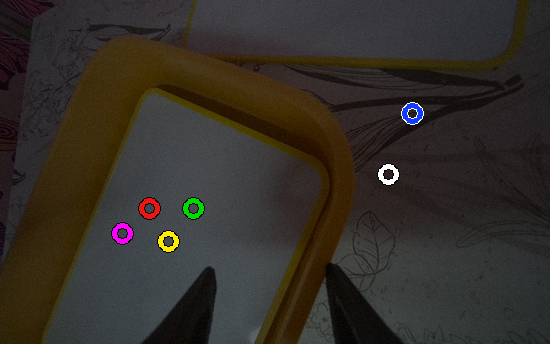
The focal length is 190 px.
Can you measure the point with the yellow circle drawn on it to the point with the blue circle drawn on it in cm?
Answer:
22.1 centimeters
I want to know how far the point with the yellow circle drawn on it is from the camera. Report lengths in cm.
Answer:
16.3 centimeters
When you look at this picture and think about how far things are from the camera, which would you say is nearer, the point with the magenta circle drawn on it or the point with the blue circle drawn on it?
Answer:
the point with the blue circle drawn on it
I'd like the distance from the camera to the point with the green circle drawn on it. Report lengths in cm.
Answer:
15.8 centimeters
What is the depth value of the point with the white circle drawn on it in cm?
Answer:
15.2 centimeters
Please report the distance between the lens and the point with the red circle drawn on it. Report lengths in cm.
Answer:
17.4 centimeters
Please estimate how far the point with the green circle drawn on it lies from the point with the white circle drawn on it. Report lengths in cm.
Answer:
15.9 centimeters
